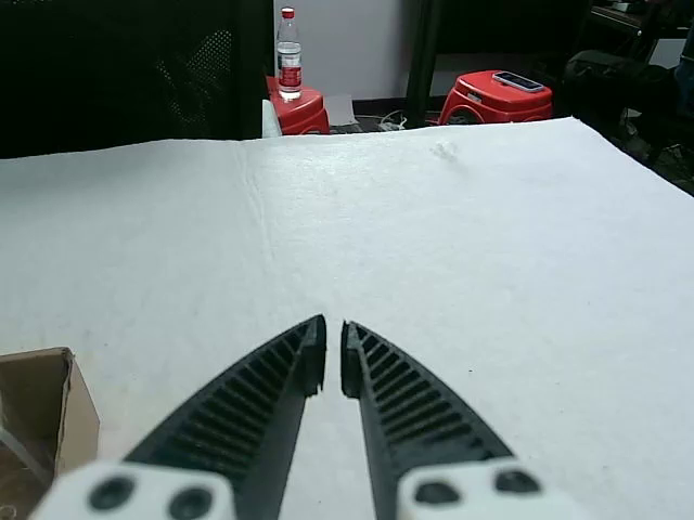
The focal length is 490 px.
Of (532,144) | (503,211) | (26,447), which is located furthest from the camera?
(532,144)

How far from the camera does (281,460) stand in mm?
103

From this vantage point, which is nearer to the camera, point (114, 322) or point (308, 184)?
point (114, 322)

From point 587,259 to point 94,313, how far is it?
12.45 inches

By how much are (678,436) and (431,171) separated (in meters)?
0.264

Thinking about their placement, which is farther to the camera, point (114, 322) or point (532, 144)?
point (532, 144)

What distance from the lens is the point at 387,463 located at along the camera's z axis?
0.279 feet

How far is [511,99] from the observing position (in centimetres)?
133.4

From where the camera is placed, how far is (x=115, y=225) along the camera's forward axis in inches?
13.30

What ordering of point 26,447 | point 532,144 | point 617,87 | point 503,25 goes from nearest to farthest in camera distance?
point 26,447
point 532,144
point 617,87
point 503,25

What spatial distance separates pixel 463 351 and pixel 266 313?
11.4 centimetres

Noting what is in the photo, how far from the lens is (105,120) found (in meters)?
0.494

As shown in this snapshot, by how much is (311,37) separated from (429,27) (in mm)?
432

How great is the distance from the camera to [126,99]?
485 mm

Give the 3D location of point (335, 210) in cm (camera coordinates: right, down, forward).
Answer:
(-1.6, -3.8, 36.9)

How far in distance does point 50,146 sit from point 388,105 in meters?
1.708

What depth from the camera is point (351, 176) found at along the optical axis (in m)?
0.411

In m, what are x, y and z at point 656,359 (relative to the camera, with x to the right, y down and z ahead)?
(0.168, 0.055, 0.275)

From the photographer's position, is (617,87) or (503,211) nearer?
(503,211)

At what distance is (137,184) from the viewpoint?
0.378 metres

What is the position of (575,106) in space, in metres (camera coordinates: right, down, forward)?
(0.640, -0.450, 1.438)

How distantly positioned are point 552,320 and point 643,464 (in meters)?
0.091

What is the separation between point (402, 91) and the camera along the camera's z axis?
2041 mm
